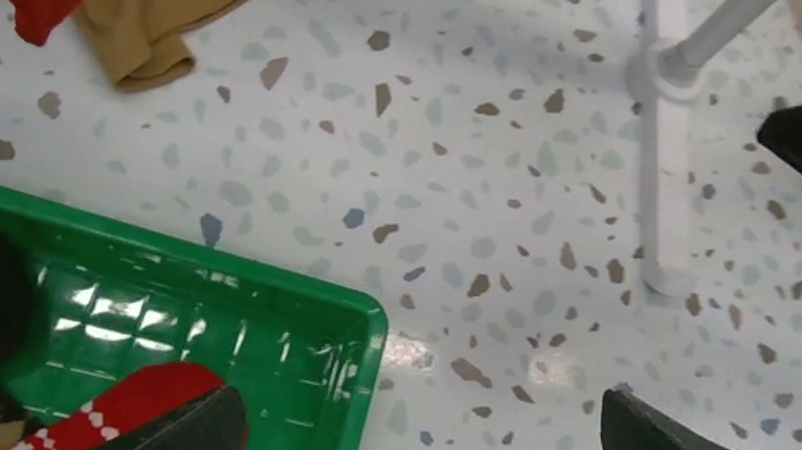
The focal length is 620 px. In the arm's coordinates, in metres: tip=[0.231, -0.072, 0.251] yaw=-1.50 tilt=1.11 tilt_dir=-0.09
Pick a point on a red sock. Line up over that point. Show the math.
Red sock: pixel (156, 390)
Where the gripper would land: (309, 432)
Gap right in the image ≈ -0.086 m
Gap up in the image ≈ 0.021 m
Image right, in the arm's axes = (cos(yaw), sin(yaw)) = (cos(-1.50), sin(-1.50)) = (0.071, -0.997)
Image up, in the arm's axes = (-sin(yaw), cos(yaw)) = (0.997, 0.071)
Move = gap right · image right + gap up · image up = -0.086 · (0.071, -0.997) + 0.021 · (0.997, 0.071) = (0.015, 0.087) m
New position = tip + move = (0.231, -0.072) + (0.015, 0.087) = (0.246, 0.015) m
Length of the move = √(0.015² + 0.087²) = 0.088 m
Lined up before moving (within 0.02 m)? 0.088 ≥ 0.02, so no
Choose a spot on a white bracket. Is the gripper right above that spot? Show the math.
White bracket: pixel (668, 70)
Where the gripper would land: (309, 432)
Gap right in the image ≈ 0.253 m
Gap up in the image ≈ 0.277 m
Image right, in the arm's axes = (cos(yaw), sin(yaw)) = (cos(-1.50), sin(-1.50)) = (0.071, -0.997)
Image up, in the arm's axes = (-sin(yaw), cos(yaw)) = (0.997, 0.071)
Move = gap right · image right + gap up · image up = 0.253 · (0.071, -0.997) + 0.277 · (0.997, 0.071) = (0.294, -0.233) m
New position = tip + move = (0.231, -0.072) + (0.294, -0.233) = (0.525, -0.305) m
Length of the move = √(0.294² + (-0.233)²) = 0.375 m
Lined up (within 0.02 m)? 0.375 ≥ 0.02, so no
